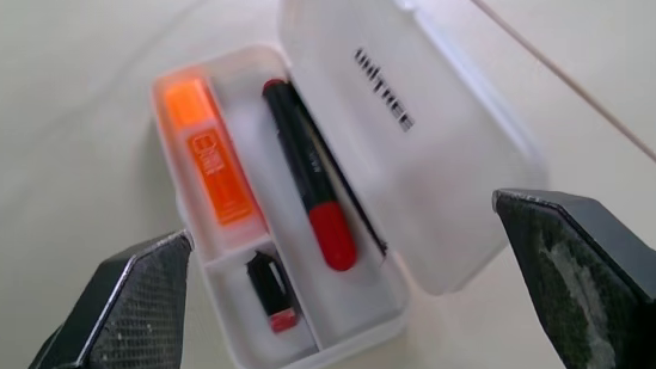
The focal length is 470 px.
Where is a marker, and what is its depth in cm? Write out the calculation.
Location: (311, 177)
Opposite edges: (294, 180), (324, 169)
Size in the image = √((324 - 294)² + (180 - 169)²) = 32 px
Real size ≈ 1.7 cm
Distance = focal length × real size / size in the image = 470 × 1.7 / 32 = 25.0 cm
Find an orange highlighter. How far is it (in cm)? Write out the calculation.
Location: (188, 103)
Opposite edges: (195, 165), (232, 150)
Size in the image = √((232 - 195)² + (165 - 150)²) = 40 px
Real size ≈ 2.1 cm
Distance = focal length × real size / size in the image = 470 × 2.1 / 40 = 24.7 cm
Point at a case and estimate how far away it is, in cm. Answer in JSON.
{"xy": [422, 139], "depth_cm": 19.3}
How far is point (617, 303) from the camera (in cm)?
6.3
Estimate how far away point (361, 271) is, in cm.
23.3
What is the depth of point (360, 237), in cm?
24.2
